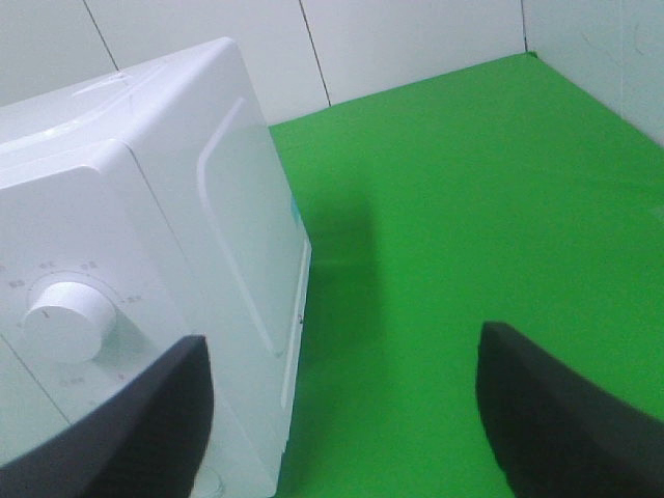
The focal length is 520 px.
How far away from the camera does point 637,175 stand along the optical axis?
1.719 ft

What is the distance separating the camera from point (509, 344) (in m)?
0.105

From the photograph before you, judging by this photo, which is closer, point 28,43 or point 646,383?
point 646,383

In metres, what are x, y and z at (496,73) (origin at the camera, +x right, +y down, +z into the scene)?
(0.277, -0.266, 0.884)

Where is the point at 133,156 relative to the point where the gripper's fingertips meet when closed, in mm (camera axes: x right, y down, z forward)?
(-96, -73, 123)

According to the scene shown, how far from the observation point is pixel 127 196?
0.761 feet

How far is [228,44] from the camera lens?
0.422 meters

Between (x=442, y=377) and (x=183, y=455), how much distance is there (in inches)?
12.14

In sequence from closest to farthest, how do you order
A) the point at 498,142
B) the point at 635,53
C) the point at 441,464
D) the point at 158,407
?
the point at 158,407 → the point at 441,464 → the point at 635,53 → the point at 498,142

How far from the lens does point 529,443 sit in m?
0.093

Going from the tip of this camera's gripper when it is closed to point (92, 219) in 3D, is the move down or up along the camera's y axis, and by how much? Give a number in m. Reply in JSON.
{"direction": "up", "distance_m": 0.044}

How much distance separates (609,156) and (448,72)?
1.314ft

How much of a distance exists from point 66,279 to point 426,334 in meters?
0.274

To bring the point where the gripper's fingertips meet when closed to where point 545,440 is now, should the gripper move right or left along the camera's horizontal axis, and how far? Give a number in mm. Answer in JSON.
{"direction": "right", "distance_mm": 30}

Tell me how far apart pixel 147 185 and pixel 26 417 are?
155 mm

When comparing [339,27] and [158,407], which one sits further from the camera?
[339,27]

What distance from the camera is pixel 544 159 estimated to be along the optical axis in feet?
1.988

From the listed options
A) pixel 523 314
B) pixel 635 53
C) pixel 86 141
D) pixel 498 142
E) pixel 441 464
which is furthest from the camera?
pixel 498 142

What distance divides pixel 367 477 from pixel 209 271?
6.42 inches

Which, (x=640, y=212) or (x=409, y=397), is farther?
(x=640, y=212)

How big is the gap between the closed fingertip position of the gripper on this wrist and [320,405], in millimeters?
284

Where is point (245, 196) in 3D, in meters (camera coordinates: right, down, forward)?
(-0.065, -0.025, 0.384)

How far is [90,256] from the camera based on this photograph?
0.779 feet

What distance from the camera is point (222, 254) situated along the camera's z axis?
31.9 cm

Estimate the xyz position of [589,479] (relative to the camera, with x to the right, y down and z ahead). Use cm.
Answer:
(3.5, 3.4, 7.2)

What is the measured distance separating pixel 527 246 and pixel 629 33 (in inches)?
10.62

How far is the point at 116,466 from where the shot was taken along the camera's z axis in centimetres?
7.1
